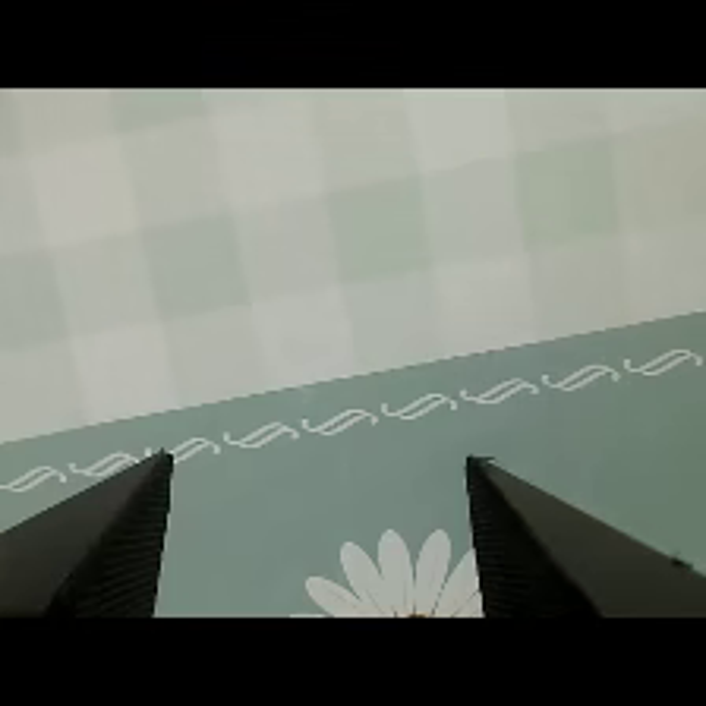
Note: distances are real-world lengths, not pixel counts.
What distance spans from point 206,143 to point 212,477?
0.138m

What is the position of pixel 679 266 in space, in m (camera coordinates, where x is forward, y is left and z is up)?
(0.306, -0.142, 0.040)

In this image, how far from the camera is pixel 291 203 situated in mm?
306

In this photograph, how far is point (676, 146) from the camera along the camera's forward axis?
299 millimetres

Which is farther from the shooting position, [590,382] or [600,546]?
[590,382]

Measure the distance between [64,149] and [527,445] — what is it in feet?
0.739

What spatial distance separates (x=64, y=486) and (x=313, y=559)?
4.39 inches

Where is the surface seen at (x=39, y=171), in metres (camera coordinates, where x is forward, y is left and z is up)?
(0.306, 0.117, 0.078)

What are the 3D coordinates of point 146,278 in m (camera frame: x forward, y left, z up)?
(0.312, 0.075, 0.036)

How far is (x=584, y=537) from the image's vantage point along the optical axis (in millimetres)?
89

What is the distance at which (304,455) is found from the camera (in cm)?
32.1

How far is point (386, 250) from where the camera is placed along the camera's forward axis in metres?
0.308

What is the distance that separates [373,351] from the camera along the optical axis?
31.4 cm

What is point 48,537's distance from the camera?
8.7cm

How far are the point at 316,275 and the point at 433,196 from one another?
5.7 cm

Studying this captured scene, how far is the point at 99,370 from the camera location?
31.8 centimetres

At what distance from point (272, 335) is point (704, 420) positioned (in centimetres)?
18.3

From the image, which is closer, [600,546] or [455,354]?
[600,546]

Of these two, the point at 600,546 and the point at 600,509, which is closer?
the point at 600,546

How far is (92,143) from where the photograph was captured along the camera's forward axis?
0.304 m

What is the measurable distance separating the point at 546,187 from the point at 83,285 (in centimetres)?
19.2
